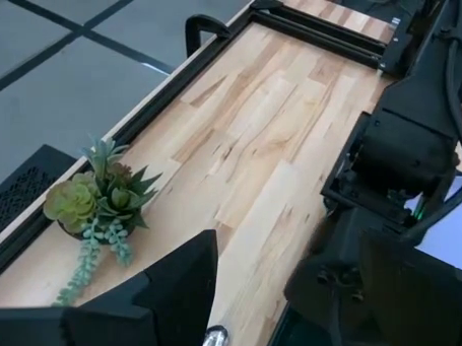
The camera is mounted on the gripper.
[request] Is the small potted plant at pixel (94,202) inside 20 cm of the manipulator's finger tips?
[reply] No
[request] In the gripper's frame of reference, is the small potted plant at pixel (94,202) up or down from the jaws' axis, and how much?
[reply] 9.7 cm down
